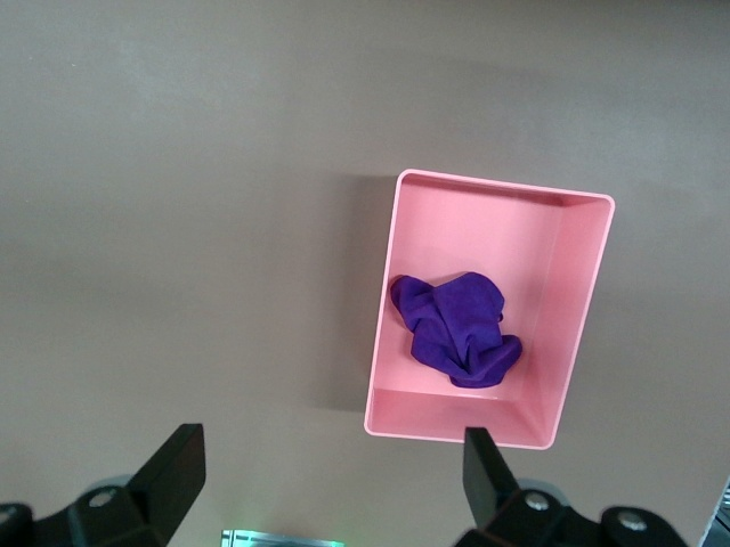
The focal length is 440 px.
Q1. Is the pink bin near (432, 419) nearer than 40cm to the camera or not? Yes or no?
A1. no

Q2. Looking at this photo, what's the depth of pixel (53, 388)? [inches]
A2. 24.5in

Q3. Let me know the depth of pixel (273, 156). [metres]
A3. 0.550m

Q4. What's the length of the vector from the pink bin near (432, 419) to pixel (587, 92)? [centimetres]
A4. 45.9cm

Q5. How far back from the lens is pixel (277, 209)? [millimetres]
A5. 566mm

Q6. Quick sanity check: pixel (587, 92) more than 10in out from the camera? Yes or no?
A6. yes

